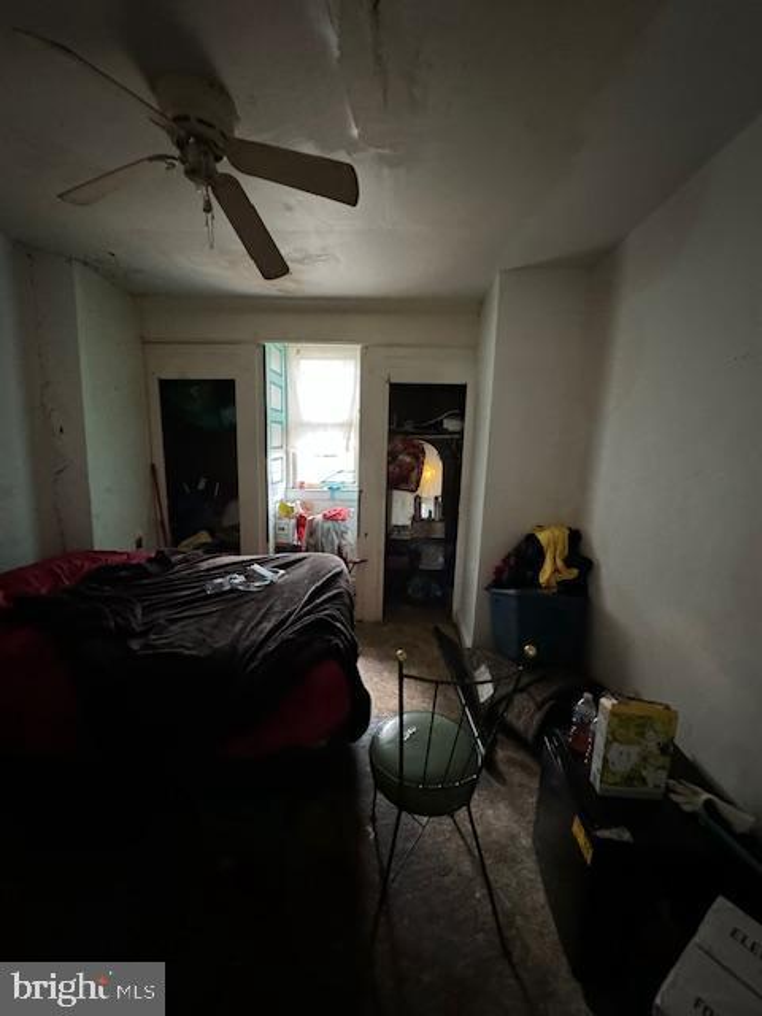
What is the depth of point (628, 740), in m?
1.031
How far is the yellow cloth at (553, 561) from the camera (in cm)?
212.5
